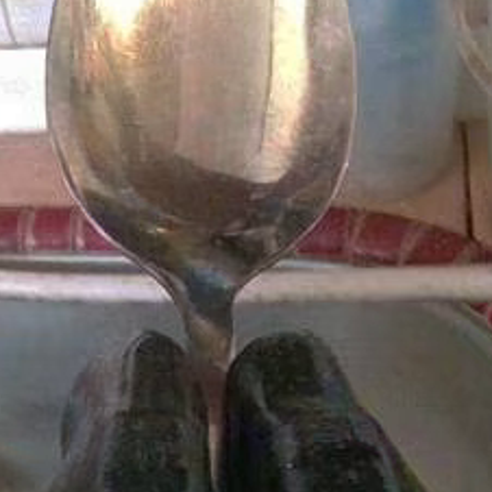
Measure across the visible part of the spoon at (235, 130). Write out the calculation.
True span ≈ 4.0 cm
Endpoints: (51, 130), (351, 130)
Apparent span = 351 - 51 = 300 px
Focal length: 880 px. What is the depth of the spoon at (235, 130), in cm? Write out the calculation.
Distance from the camera = focal length · true span / apparent span = 880 · 4.0 / 300 = 11.7 cm
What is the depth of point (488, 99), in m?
0.23
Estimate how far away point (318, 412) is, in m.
0.08
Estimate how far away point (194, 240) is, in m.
0.12
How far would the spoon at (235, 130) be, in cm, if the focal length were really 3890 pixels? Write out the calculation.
Distance from the camera = focal length · true span / apparent span = 3890 · 4.0 / 300 = 51.9 cm
